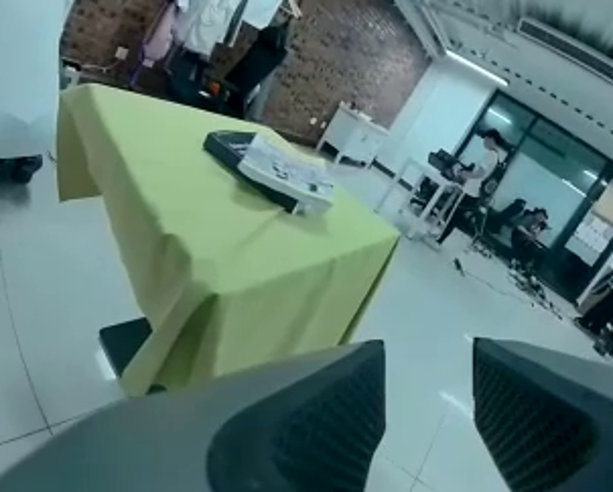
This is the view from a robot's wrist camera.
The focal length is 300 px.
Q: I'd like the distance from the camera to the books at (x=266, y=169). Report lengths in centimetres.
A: Its depth is about 60.4 centimetres.
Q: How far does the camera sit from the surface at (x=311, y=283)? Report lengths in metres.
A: The depth is 0.557 metres.
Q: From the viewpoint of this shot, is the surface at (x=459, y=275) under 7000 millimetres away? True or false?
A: True
